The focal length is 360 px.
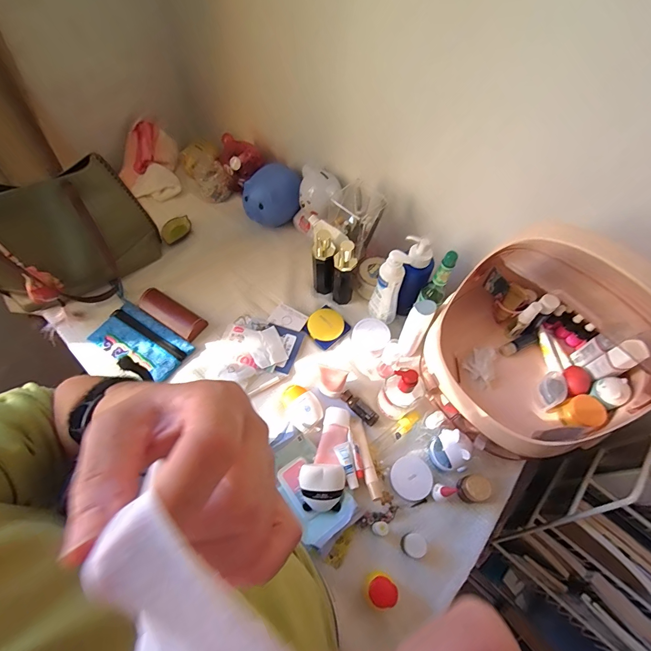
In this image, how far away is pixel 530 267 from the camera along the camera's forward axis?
0.62 meters

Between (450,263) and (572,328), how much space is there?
0.24 metres

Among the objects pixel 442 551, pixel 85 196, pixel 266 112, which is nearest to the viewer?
pixel 442 551

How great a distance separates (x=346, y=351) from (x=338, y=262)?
0.19m

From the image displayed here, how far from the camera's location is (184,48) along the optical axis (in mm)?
1026

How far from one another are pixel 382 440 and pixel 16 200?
749 millimetres

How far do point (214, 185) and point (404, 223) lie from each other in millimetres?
513

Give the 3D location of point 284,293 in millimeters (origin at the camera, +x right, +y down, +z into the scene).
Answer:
(-98, -77, 849)

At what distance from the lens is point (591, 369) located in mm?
573

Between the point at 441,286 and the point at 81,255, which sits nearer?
the point at 441,286

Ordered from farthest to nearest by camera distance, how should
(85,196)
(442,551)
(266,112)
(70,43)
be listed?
(266,112), (70,43), (85,196), (442,551)

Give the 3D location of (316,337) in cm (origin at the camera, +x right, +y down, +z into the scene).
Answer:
(-2.0, 2.5, 76.7)

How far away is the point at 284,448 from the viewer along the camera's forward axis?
64.9cm

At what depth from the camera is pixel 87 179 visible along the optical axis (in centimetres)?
63.6

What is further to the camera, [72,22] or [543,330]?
[72,22]

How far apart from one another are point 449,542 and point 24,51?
133.8 centimetres

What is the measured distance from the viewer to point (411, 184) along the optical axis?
75.4 centimetres

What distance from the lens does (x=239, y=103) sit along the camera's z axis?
1.22 metres

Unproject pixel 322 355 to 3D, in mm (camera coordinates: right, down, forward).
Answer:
(-7, 65, 762)

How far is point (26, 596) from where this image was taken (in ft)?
0.60

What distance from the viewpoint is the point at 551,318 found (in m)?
0.62

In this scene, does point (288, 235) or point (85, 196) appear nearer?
point (85, 196)

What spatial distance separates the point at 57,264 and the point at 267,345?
46.0 cm
